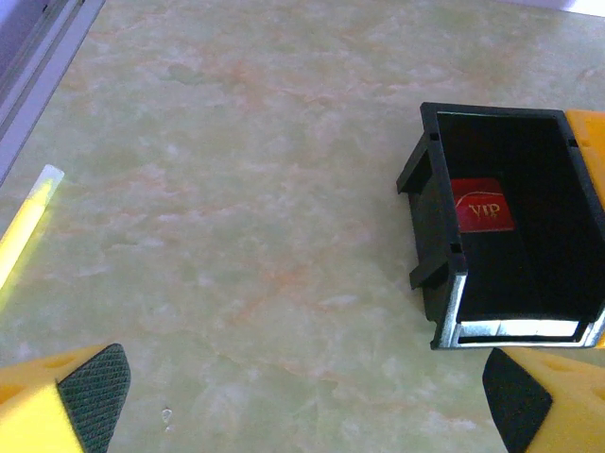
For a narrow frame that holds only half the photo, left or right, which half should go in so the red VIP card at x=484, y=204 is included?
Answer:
right
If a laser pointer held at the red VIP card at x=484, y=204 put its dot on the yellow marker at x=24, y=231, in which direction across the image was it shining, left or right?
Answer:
left
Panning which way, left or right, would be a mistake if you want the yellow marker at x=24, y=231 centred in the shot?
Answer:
right
